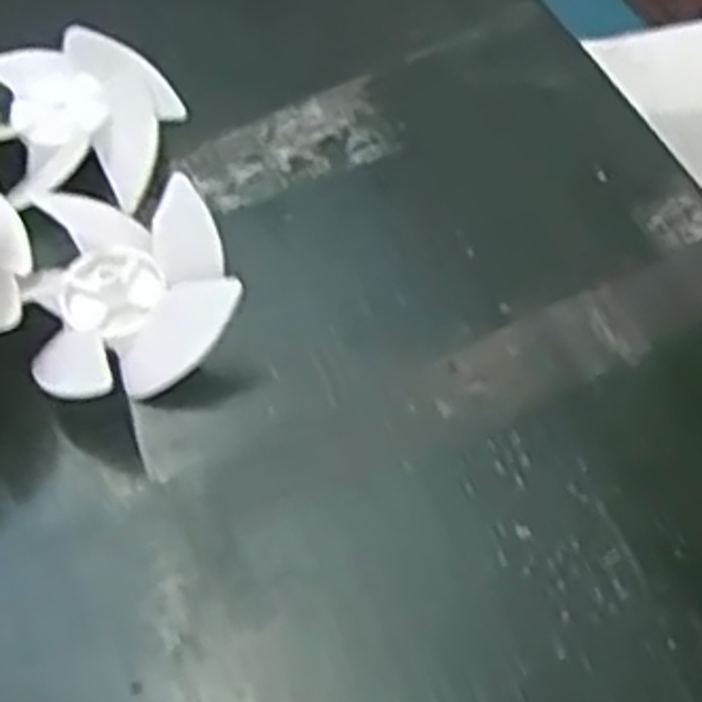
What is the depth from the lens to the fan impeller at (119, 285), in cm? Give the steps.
Edges: (173, 174), (172, 387)
Real span across the view ≈ 3.7 cm
Span in the image = √((173 - 172)² + (387 - 174)²) = 213 px
Focal length ≈ 1190 px
Distance from the camera = focal length × real span / span in the image = 1190 × 3.7 / 213 = 20.7 cm
